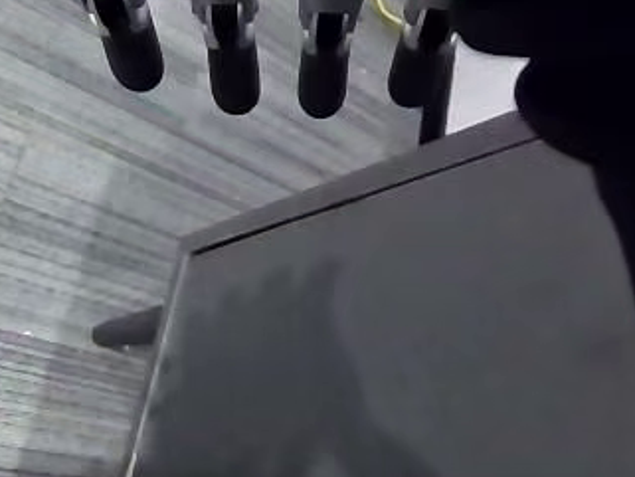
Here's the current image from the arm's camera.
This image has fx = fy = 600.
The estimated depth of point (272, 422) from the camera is 12.8 in.
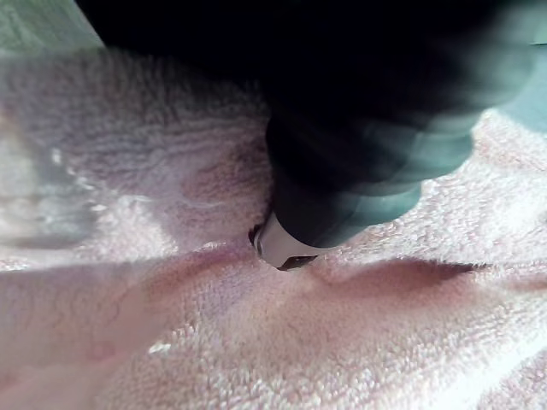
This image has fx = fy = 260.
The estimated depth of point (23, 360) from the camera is 3.9 in.
